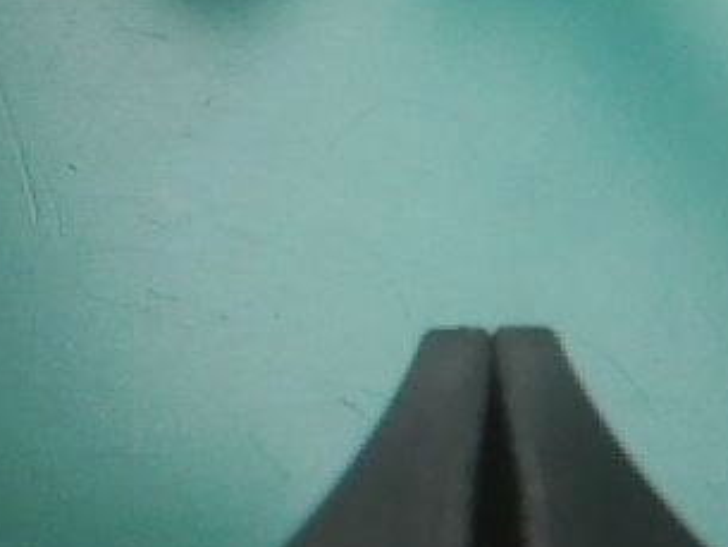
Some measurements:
The distance from the camera to point [122, 323] comes out to 33.3 cm.
Measured from the camera, point [196, 242] is 34.0 cm away.
As the crow flies, point [430, 431] to point [196, 242] is 25.0 cm.
The estimated distance from point [122, 323] to point [395, 268] is 7.6 cm.
From the camera's viewpoint, the closer of point [110, 177] and point [650, 507] is point [650, 507].
The z-distance from the camera to point [430, 431] is 9.6 cm.
The distance separating point [46, 146] and point [110, 177] is roughly 2.0 cm.
The camera depth at point [46, 146] is 33.9 cm.
